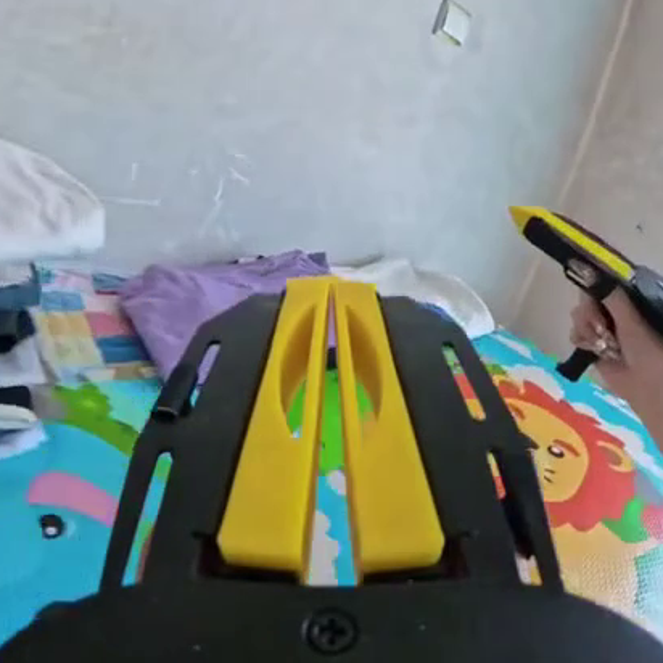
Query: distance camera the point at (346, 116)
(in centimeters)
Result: 111.0 centimeters
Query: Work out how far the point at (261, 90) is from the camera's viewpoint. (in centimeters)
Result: 93.8 centimeters
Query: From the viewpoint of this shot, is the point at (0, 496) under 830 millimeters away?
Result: yes
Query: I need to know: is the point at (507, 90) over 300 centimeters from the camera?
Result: no
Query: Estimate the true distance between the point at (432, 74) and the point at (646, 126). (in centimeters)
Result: 133.4 centimeters
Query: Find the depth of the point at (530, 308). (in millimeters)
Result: 2252 millimeters
